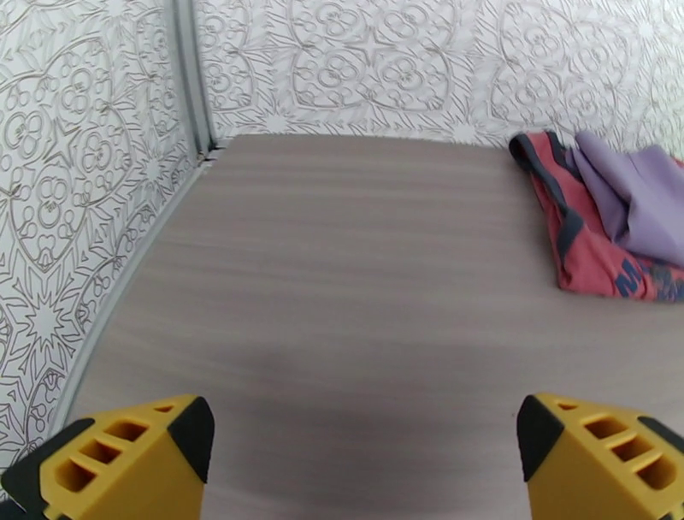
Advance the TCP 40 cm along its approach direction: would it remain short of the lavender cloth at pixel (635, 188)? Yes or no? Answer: no
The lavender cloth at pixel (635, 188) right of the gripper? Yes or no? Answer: yes
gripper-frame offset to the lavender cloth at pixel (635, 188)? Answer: 26.6 cm to the right; 2.3 cm up; 19.2 cm forward
